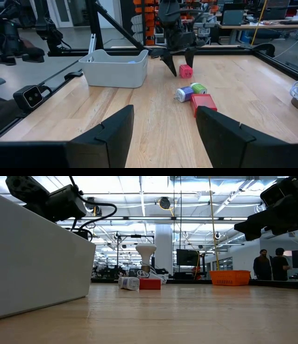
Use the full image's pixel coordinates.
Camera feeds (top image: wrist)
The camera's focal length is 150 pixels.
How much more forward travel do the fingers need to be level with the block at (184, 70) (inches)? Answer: Something like 15 in.
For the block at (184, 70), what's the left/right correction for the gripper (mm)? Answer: About 105 mm to the right, I think.
